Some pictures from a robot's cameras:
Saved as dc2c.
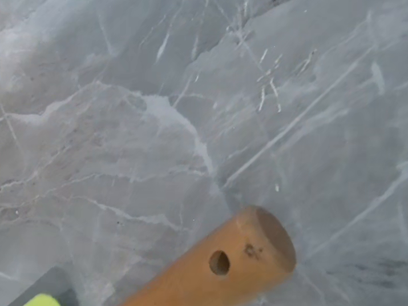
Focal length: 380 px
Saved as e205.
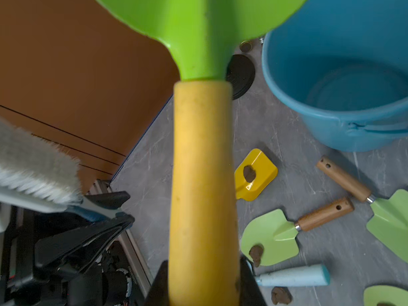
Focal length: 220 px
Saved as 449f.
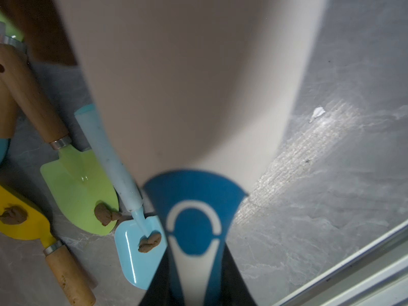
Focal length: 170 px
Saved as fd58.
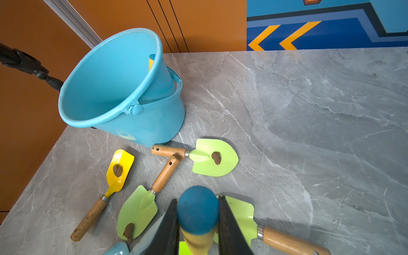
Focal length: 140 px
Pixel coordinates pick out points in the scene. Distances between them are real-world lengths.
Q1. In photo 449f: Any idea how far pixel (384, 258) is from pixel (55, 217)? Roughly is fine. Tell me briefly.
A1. 37 cm

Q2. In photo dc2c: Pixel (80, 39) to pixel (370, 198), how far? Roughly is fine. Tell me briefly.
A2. Somewhere around 14 cm.

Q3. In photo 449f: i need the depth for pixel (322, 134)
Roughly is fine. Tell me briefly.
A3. Estimated at 15 cm.

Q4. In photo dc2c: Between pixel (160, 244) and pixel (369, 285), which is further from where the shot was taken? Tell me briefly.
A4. Pixel (160, 244).

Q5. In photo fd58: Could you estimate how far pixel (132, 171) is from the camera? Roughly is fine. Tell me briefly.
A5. Close to 36 cm.

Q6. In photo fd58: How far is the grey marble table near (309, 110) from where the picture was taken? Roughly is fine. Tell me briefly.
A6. Estimated at 30 cm.

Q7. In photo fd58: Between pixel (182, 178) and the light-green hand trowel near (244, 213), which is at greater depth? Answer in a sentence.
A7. I think pixel (182, 178).

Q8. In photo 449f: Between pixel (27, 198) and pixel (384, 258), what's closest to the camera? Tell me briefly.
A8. Closer: pixel (384, 258)

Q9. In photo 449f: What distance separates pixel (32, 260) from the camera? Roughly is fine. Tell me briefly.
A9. Estimated at 24 cm.

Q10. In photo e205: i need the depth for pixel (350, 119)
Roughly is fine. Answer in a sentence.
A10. It's roughly 21 cm from the lens.

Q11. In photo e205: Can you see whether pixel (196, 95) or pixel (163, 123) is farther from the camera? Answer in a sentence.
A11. Pixel (163, 123) is further.

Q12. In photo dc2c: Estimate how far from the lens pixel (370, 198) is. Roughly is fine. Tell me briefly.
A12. 14 cm.

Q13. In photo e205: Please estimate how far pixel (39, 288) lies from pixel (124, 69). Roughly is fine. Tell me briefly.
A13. 50 cm or so.

